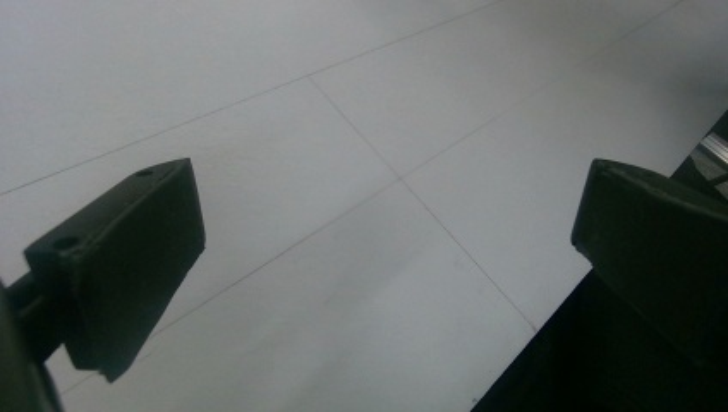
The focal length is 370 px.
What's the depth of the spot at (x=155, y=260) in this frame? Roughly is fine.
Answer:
70 mm
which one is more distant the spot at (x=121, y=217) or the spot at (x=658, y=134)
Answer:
The spot at (x=658, y=134)
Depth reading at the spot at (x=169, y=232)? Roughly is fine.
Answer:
74 mm
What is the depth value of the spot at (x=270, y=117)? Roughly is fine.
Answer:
219 mm
